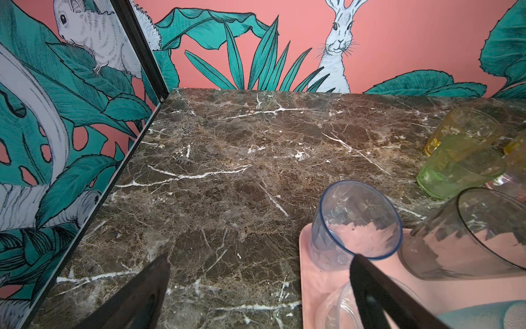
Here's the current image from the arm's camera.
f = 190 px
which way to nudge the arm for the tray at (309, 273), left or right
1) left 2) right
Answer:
2
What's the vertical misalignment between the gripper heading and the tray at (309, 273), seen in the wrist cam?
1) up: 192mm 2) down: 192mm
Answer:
2
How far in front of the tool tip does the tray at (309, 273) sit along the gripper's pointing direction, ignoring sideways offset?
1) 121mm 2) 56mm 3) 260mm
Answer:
1
